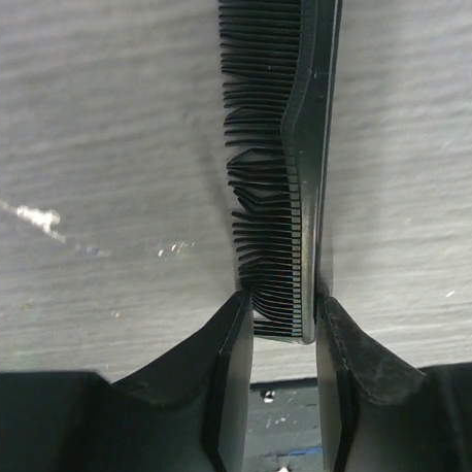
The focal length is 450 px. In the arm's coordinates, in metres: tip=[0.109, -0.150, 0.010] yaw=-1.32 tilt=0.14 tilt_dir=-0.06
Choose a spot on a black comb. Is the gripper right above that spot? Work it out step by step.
Black comb: at (278, 33)
Spot straight below the gripper: (280, 303)
Gap right in the picture ≈ 0.000 m
Gap up in the picture ≈ 0.086 m
Picture right, in the arm's axes = (cos(yaw), sin(yaw)) = (cos(-1.32), sin(-1.32)) = (0.248, -0.969)
Picture up, in the arm's axes = (-sin(yaw), cos(yaw)) = (0.969, 0.248)
Move = gap right · picture right + gap up · picture up = 0.000 · (0.248, -0.969) + 0.086 · (0.969, 0.248) = (0.083, 0.021) m
New position = tip + move = (0.109, -0.150) + (0.083, 0.021) = (0.192, -0.129) m
Distance to move = √(0.083² + 0.021²) = 0.086 m
Lined up (within 0.02 m)? 0.086 ≥ 0.02, so no
